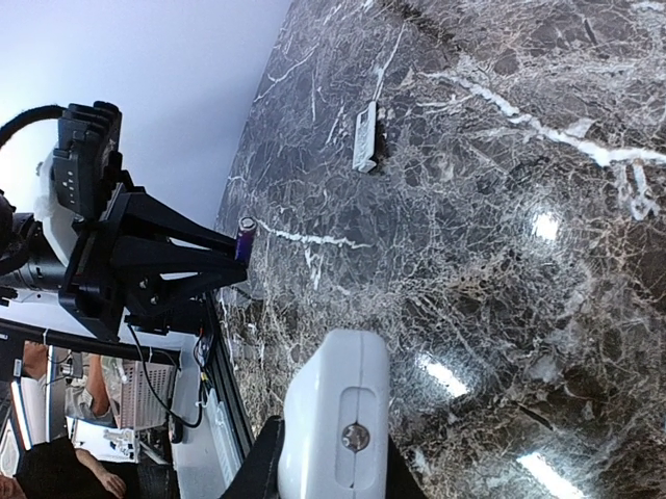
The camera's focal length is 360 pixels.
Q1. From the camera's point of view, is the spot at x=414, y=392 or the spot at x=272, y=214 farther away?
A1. Comparing the spot at x=414, y=392 and the spot at x=272, y=214, the more distant object is the spot at x=272, y=214.

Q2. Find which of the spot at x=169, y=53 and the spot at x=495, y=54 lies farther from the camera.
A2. Ranking the spot at x=169, y=53 and the spot at x=495, y=54 by depth, the farther comes out as the spot at x=169, y=53.

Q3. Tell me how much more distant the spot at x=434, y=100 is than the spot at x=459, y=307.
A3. From the camera, the spot at x=434, y=100 is more distant than the spot at x=459, y=307 by 1.6 inches.

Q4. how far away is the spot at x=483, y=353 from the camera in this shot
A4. Along the camera's viewing axis, the spot at x=483, y=353 is 5.5 inches out.

